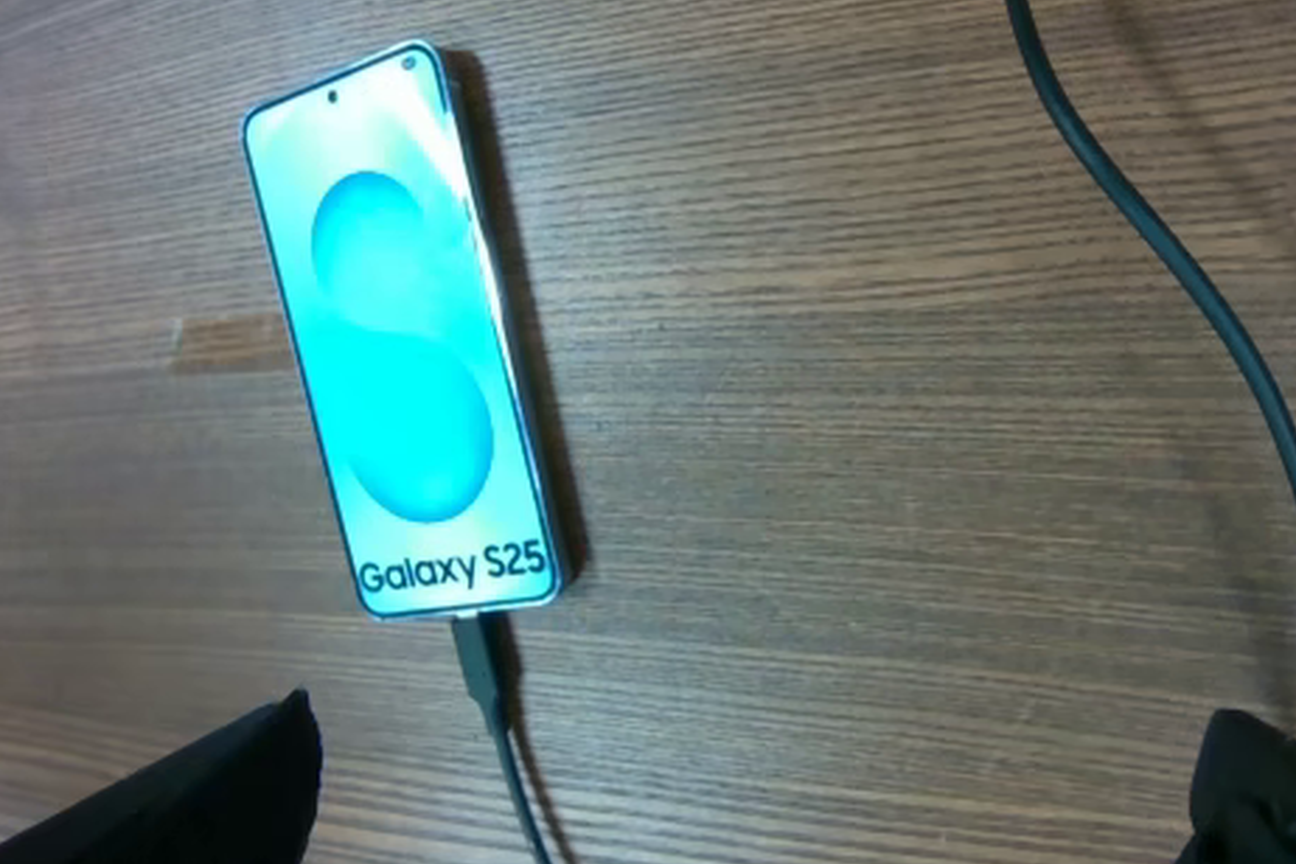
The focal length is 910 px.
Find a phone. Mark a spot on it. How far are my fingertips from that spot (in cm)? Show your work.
Where the fingertips would meet: at (755, 752), depth ≈ 9.5 cm
Phone: at (357, 150), depth ≈ 23.6 cm
Ahead = object depth − fingertip depth = 23.6 − 9.5 = 14.1 cm
Right of the fingertips ≈ -10.4 cm
Down from the fingertips ≈ -10.5 cm
Straight-line distance = √(ahead² + right² + down²) = √(14.1² + (-10.4)² + (-10.5)²) = 20.4 cm
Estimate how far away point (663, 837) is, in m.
0.246
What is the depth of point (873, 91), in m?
0.201
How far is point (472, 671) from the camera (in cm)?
25.2
